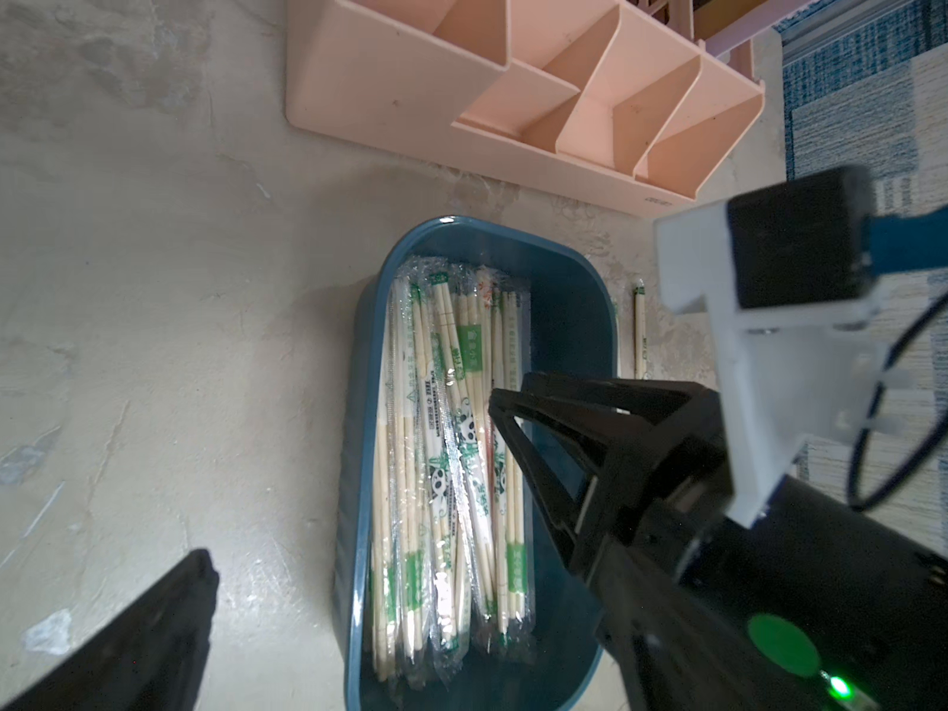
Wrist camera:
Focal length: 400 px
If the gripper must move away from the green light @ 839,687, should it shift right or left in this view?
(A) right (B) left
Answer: (B)
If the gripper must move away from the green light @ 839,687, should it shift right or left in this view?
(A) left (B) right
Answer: (A)
